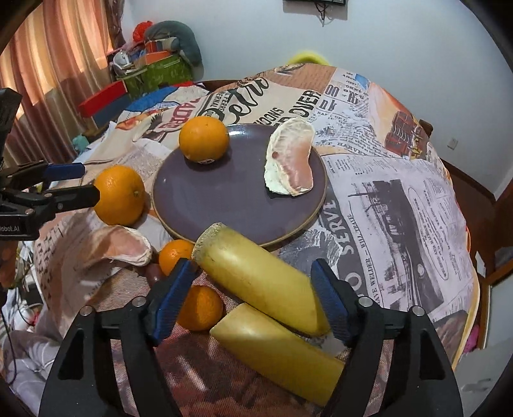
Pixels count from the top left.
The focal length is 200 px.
What distance separates the peeled pomelo segment at (120, 245) from the camera? [metres] Just the number. -> 0.145
Tell me if the pomelo wedge at (290, 167) would slide into a 0.03m opening without touching the sides. Reply YES or NO. -> NO
Which is at a greater distance from the camera, the stuffed bag at (154, 71) or the dark purple plate at (231, 212)? -> stuffed bag
